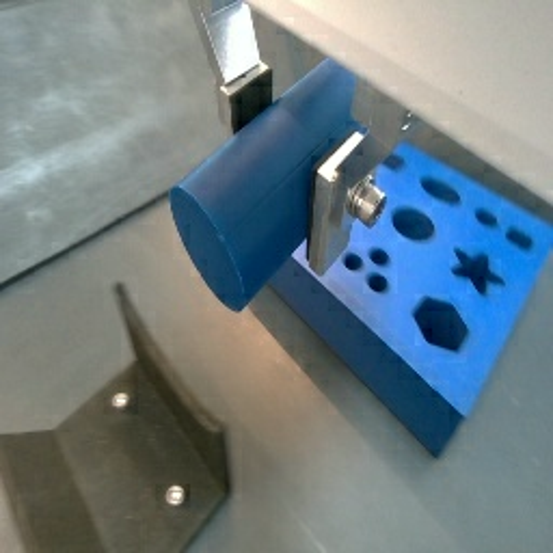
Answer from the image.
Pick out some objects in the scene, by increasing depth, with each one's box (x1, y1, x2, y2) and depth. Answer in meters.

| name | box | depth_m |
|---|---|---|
| dark metal bracket | [0, 285, 229, 553] | 0.241 |
| blue block with holes | [272, 145, 553, 456] | 0.287 |

